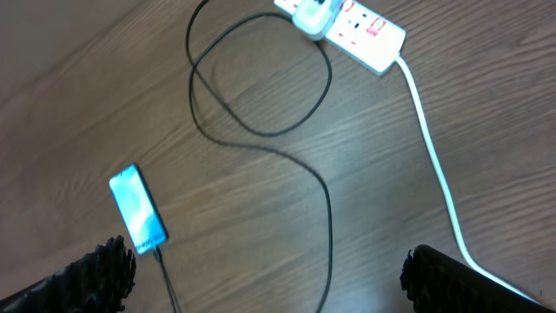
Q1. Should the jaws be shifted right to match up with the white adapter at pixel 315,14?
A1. Yes.

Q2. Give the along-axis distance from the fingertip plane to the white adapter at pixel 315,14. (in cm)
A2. 36.0 cm.

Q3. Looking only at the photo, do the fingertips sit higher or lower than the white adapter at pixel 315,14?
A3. Lower.

